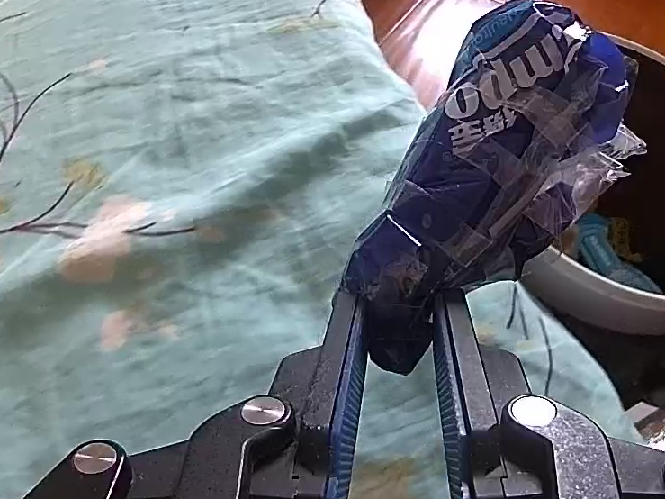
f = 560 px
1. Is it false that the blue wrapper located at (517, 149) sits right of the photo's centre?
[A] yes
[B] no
B
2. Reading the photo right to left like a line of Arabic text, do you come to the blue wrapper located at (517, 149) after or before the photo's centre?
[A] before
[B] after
A
